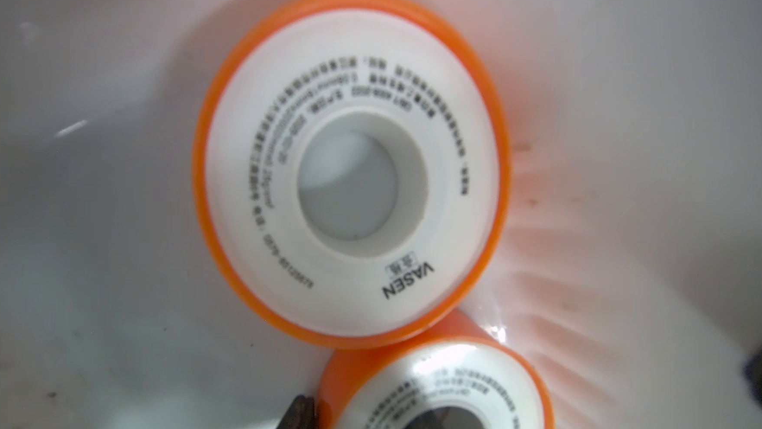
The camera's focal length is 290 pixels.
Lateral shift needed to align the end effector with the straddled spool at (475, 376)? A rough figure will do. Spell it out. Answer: Right by three centimetres
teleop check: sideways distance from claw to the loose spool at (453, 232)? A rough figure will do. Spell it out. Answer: Right by two centimetres
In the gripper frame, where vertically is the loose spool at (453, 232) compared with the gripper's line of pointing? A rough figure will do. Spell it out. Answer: Up by six centimetres
